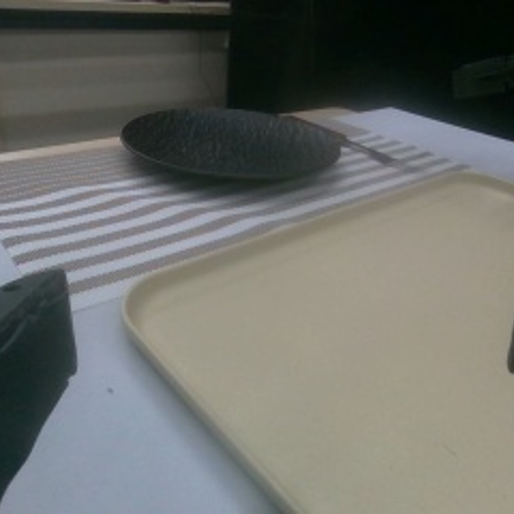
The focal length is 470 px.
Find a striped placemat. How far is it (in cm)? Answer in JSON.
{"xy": [103, 219], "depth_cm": 33.3}
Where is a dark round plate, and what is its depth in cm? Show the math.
Location: (232, 144)
Opposite edges: (121, 134), (338, 151)
Size in pixels = sqrt((338 - 121)**2 + (151 - 134)**2) = 218 px
True size ~ 20.4 cm
Distance = focal length * true size / size in pixels = 470 * 20.4 / 218 = 44.0 cm
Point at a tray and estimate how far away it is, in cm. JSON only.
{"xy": [324, 335], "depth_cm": 23.6}
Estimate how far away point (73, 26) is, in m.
1.373
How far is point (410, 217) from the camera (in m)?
0.364
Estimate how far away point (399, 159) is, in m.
0.504
